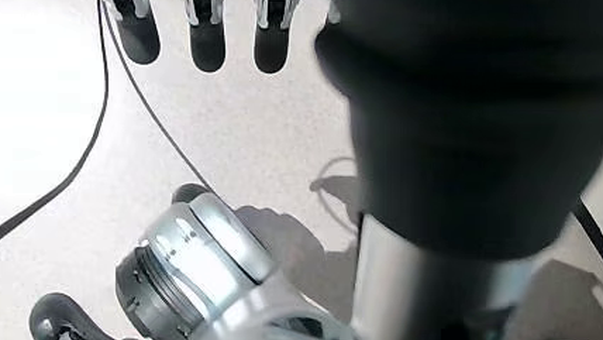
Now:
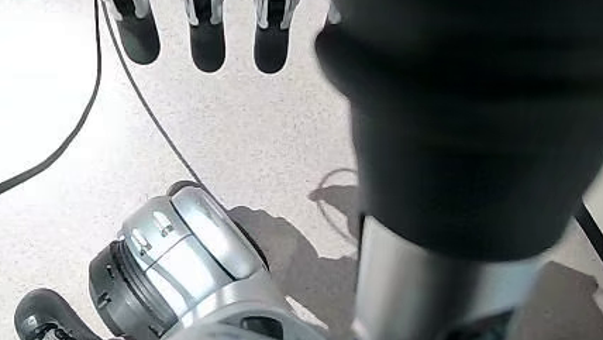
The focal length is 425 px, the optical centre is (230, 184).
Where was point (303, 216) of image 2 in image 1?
[307, 215]
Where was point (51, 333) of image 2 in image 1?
[66, 336]
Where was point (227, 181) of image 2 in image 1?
[232, 182]
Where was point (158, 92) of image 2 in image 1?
[159, 93]
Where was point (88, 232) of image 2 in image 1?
[96, 236]
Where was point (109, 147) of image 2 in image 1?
[115, 153]
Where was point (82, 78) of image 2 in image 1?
[86, 85]
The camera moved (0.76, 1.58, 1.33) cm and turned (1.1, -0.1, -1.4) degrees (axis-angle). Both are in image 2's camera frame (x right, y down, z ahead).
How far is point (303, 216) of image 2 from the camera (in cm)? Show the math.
Match in image 1: (307, 215)
Lens distortion: small
Corrected for the turn = (307, 215) rotated by (-1.1, 0.1, 1.4) degrees = (307, 225)
Parallax in y = 225 − 216 = 9 px, too small to triangulate
Depth by eye ≈ 65.6 cm
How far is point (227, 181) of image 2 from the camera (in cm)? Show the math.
Match in image 1: (232, 182)
Lens distortion: small
Corrected for the turn = (232, 182) rotated by (-1.1, 0.1, 1.4) degrees = (233, 190)
Parallax in y = 190 − 181 = 9 px, too small to triangulate
Depth by eye ≈ 64.4 cm
